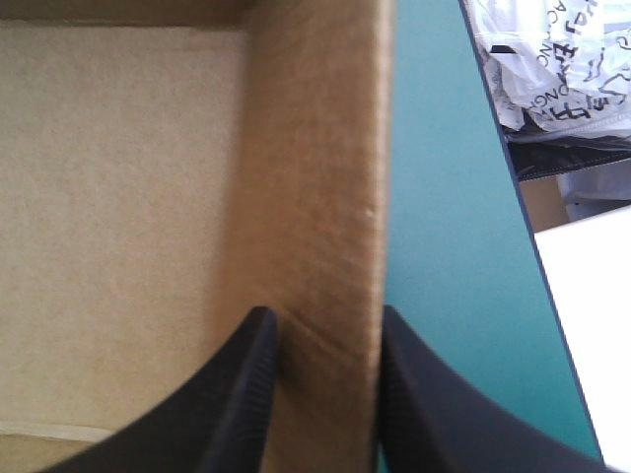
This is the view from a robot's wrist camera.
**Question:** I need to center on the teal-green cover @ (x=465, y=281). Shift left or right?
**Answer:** right

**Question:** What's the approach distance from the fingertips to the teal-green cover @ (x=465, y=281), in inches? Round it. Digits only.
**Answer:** 4

